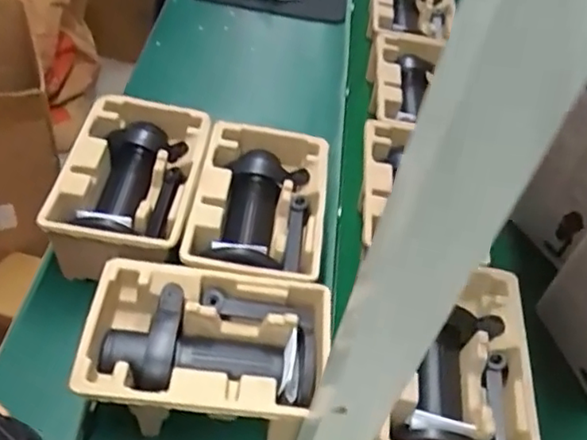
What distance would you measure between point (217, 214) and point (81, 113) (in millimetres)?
1337

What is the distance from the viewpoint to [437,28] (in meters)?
1.055

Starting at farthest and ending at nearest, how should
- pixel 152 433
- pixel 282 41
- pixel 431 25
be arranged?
pixel 282 41, pixel 431 25, pixel 152 433

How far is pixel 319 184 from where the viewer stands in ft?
2.459

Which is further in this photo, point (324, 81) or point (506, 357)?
point (324, 81)

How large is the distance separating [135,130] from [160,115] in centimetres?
3.8

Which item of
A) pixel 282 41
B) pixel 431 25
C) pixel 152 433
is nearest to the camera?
pixel 152 433

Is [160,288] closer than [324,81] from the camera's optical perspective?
Yes

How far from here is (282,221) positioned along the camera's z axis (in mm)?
741

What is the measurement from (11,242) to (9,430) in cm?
109.3

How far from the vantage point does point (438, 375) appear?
0.654 m

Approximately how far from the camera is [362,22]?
1387mm

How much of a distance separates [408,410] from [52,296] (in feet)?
1.394

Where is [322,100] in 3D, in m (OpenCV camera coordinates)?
(0.053, -0.217, 1.138)

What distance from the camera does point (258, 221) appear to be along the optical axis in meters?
0.794

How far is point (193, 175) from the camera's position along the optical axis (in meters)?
0.727

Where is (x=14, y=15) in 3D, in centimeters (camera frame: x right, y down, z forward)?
(-61.7, -45.2, 137.6)

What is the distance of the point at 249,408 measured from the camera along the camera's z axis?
54.4 centimetres

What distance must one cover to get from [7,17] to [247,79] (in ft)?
1.961

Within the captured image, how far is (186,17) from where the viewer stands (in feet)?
3.981

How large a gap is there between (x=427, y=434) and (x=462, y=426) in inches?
1.34

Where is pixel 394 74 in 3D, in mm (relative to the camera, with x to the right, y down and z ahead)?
(152, -221, 949)

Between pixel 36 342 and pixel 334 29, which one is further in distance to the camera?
pixel 334 29
